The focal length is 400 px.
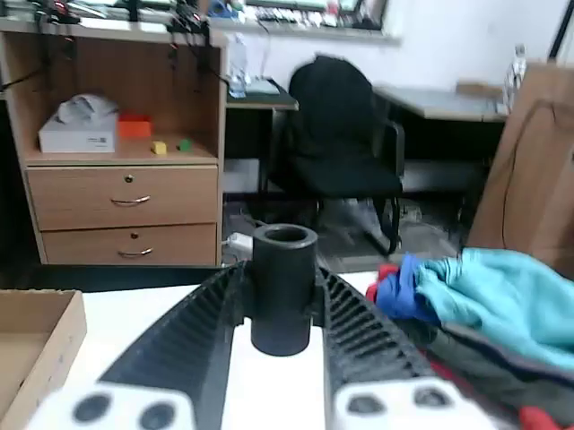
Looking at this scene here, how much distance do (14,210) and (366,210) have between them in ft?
5.76

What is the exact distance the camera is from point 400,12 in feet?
7.05

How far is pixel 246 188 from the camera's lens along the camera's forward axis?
234.8cm

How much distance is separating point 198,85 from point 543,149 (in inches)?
54.22

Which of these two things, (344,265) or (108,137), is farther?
(344,265)

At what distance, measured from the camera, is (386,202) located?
2.35m

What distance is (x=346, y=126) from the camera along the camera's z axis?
6.460 feet

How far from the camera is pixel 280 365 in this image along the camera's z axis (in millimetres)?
397

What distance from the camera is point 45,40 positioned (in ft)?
3.34

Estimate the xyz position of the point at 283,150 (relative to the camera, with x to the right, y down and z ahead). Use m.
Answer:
(-0.055, -0.320, 2.005)

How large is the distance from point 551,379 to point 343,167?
5.159 feet

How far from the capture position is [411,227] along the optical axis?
2.29 metres

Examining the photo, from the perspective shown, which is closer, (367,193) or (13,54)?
(13,54)

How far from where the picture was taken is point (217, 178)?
1.24m

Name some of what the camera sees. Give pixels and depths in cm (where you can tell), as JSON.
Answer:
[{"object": "box", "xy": [30, 344], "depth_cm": 39.1}, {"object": "upright black sleeve", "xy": [282, 263]}]

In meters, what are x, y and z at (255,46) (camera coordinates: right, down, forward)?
(-0.199, -0.846, 2.024)

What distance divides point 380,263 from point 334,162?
1.750ft

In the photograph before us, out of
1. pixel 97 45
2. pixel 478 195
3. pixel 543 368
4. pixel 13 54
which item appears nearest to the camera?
pixel 543 368
